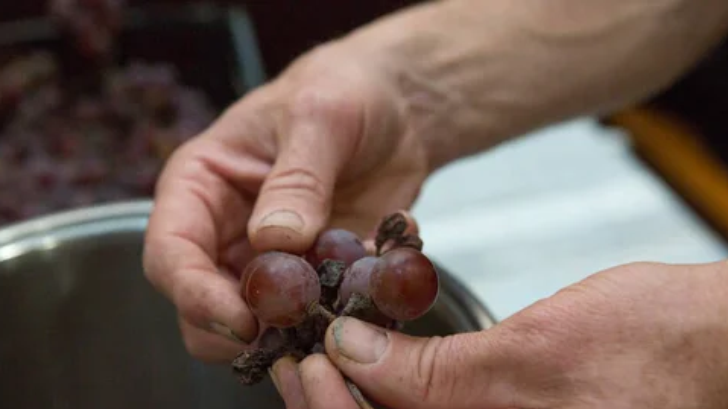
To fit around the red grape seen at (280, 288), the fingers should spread 2 cm.
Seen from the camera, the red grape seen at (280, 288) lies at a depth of 37 cm.
